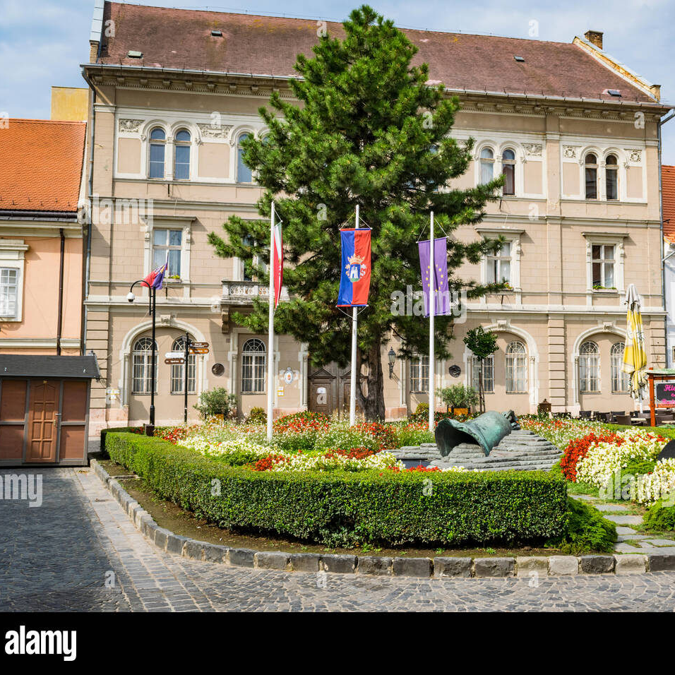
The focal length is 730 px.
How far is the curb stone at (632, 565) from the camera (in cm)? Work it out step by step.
Edge pixels: (615, 564), (645, 564)
Actual span: about 33.0 cm
Span in the image = 645 - 615 = 30 px
Depth = focal length * actual span / span in the image = 730 * 33.0 / 30 = 803.0 cm
